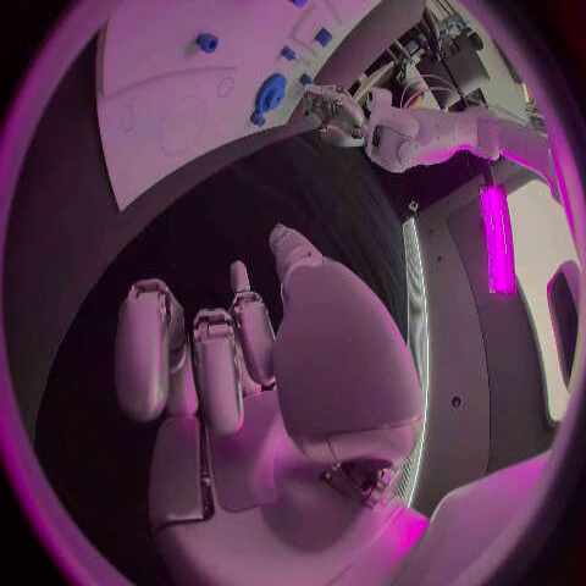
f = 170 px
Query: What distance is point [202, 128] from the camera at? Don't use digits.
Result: one hundred fifty-one millimetres
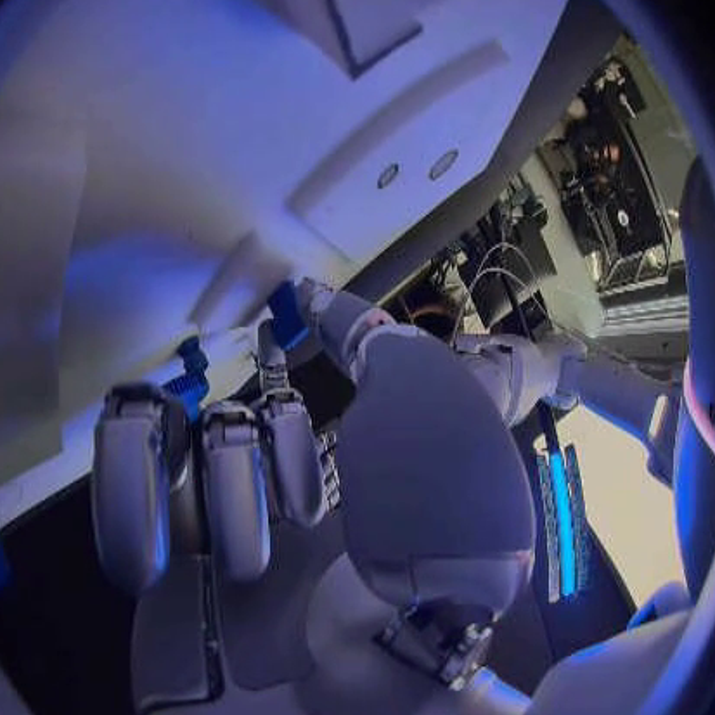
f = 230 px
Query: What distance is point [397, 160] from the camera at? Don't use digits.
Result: ninety-five millimetres
